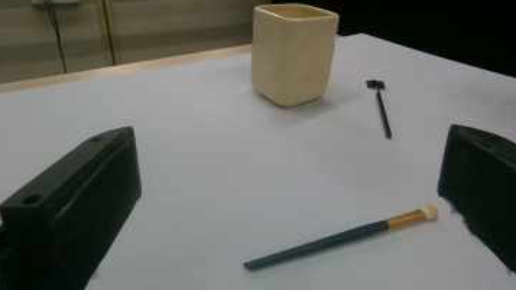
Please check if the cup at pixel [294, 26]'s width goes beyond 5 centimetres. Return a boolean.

true

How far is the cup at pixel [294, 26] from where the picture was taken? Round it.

Somewhere near 33 centimetres.

